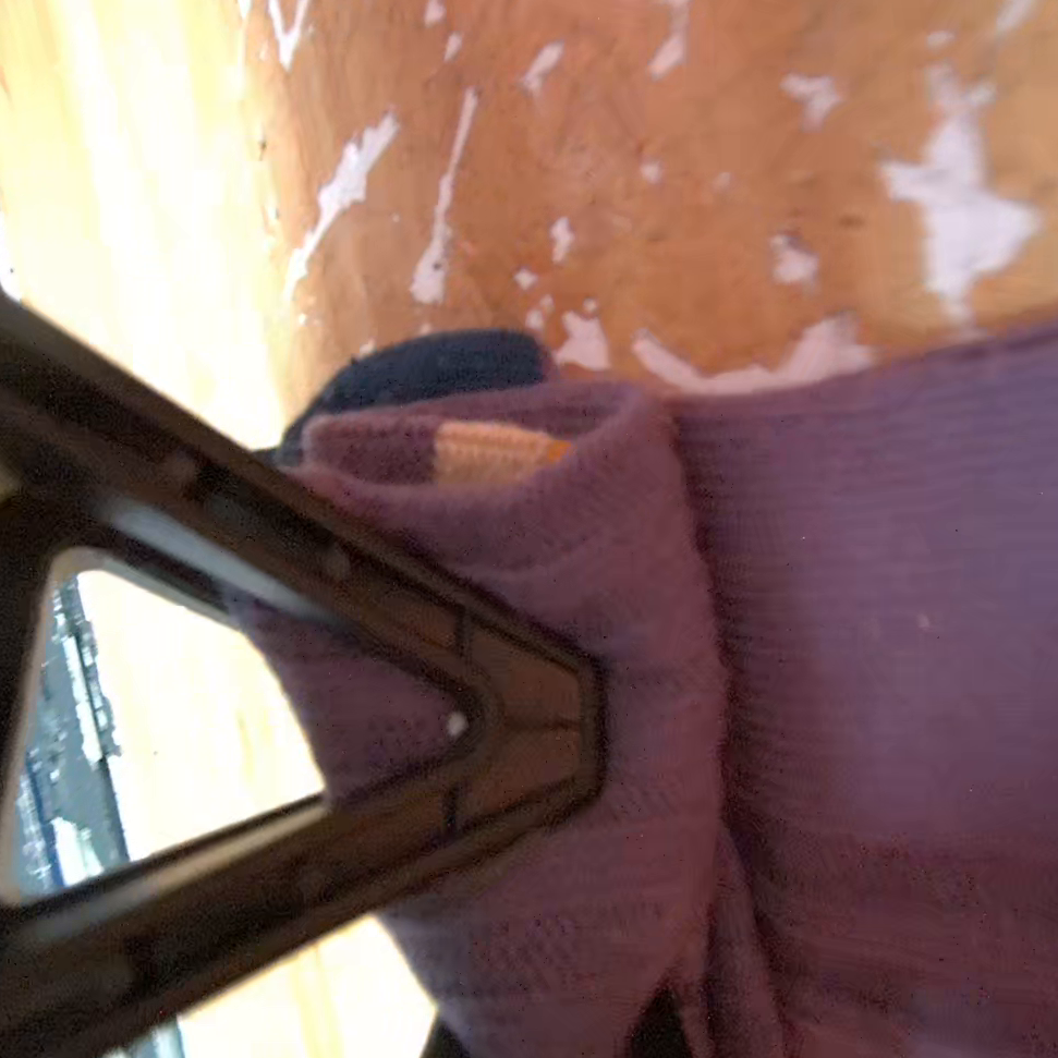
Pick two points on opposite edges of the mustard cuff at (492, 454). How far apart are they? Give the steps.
Real size ≈ 1.4 cm
Edge pixels: (435, 453), (563, 456)
Size in pixels = √((563 − 435)² + (456 − 453)²) = 128 px
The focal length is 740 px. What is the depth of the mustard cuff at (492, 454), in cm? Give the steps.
Depth = focal length × real size ÷ size in pixels = 740 × 1.4 ÷ 128 = 8.1 cm
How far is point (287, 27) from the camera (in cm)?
12.6
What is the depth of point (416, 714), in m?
0.078
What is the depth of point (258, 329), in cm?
14.2
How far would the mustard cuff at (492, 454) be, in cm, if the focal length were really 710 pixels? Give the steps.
Depth = focal length × real size ÷ size in pixels = 710 × 1.4 ÷ 128 = 7.8 cm
